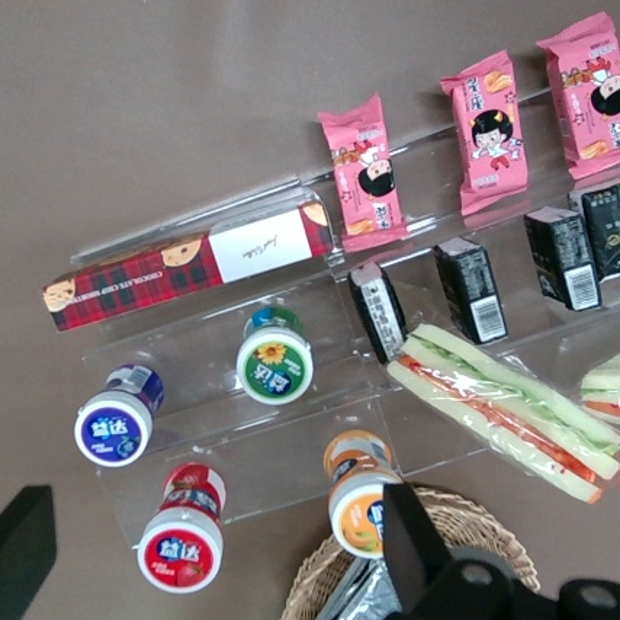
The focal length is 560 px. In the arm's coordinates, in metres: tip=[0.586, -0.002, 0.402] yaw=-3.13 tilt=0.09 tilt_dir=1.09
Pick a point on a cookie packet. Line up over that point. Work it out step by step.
Cookie packet: at (482, 89)
Spot straight below the gripper: (267, 269)
Error right in the image ≈ 0.178 m
Error up in the image ≈ 0.152 m
Image right, in the arm's axes = (cos(yaw), sin(yaw)) = (cos(-3.13), sin(-3.13)) = (-1.000, -0.012)
Image up, in the arm's axes = (-sin(yaw), cos(yaw)) = (0.012, -1.000)
Move = error right × image right + error up × image up = 0.178 × (-1.000, -0.012) + 0.152 × (0.012, -1.000) = (-0.176, -0.154) m
Target = tip + move = (0.586, -0.002) + (-0.176, -0.154) = (0.410, -0.156) m
Length of the move = √((-0.176)² + (-0.154)²) = 0.234 m
Lined up already (within 0.02 m)? 0.234 ≥ 0.02, so no
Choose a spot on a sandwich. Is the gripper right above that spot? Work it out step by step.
Sandwich: at (511, 411)
Spot straight below the gripper: (267, 269)
Error right in the image ≈ 0.159 m
Error up in the image ≈ -0.064 m
Image right, in the arm's axes = (cos(yaw), sin(yaw)) = (cos(-3.13), sin(-3.13)) = (-1.000, -0.012)
Image up, in the arm's axes = (-sin(yaw), cos(yaw)) = (0.012, -1.000)
Move = error right × image right + error up × image up = 0.159 × (-1.000, -0.012) + (-0.064) × (0.012, -1.000) = (-0.160, 0.062) m
Target = tip + move = (0.586, -0.002) + (-0.160, 0.062) = (0.426, 0.060) m
Length of the move = √((-0.160)² + 0.062²) = 0.172 m
Lined up (within 0.02 m)? 0.172 ≥ 0.02, so no
